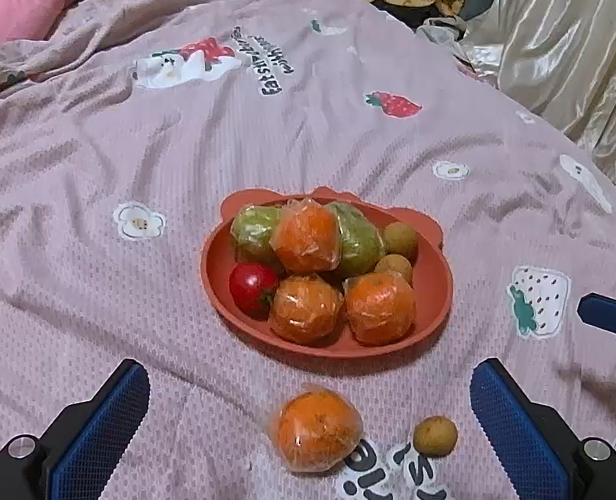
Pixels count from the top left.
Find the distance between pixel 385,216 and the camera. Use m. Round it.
0.29
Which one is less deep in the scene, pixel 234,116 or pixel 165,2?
pixel 234,116
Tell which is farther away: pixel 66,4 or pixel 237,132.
pixel 66,4
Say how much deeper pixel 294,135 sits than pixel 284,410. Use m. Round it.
0.18
